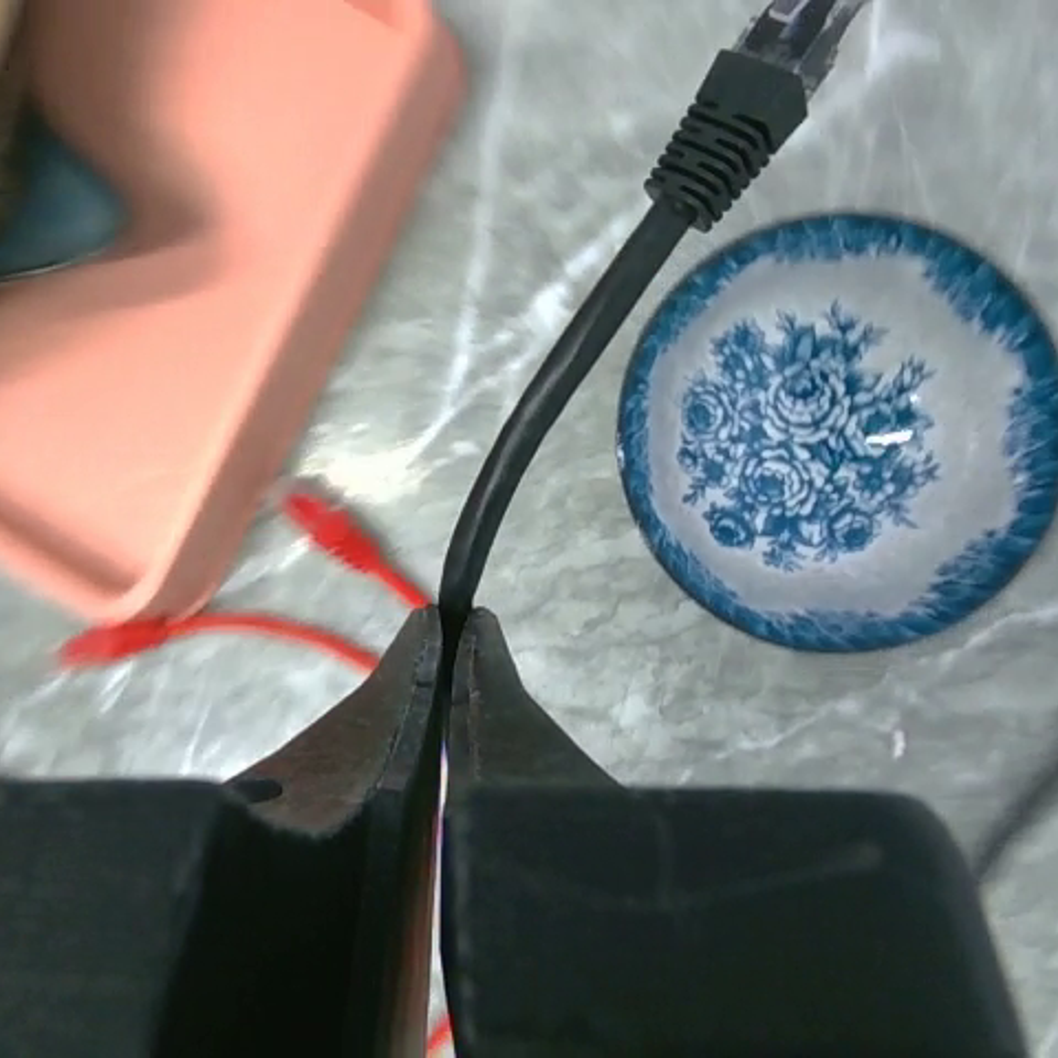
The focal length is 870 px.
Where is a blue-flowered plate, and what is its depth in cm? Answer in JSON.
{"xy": [847, 397], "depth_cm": 27.4}
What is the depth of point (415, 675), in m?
0.109
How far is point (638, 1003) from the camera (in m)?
0.029
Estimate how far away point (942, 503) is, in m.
0.259
